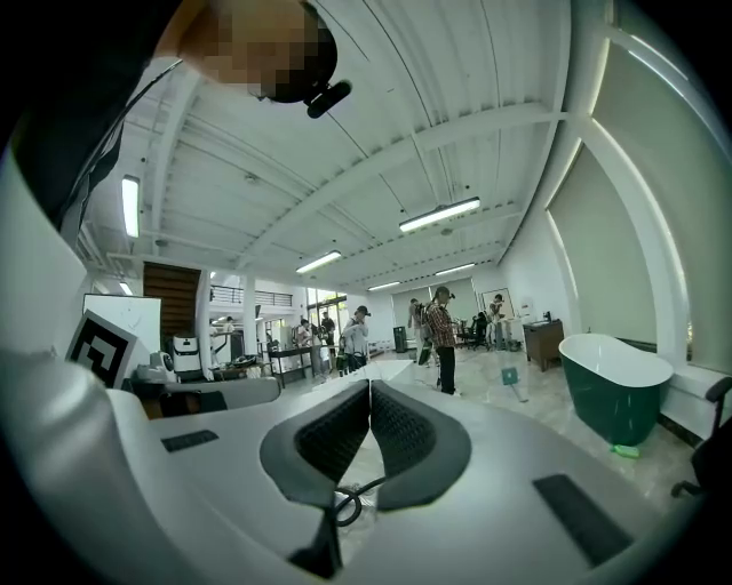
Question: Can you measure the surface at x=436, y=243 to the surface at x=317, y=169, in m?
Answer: 3.16 m

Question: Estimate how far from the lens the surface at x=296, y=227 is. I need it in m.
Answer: 2.67 m

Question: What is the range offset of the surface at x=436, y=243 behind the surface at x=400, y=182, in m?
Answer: 1.91 m

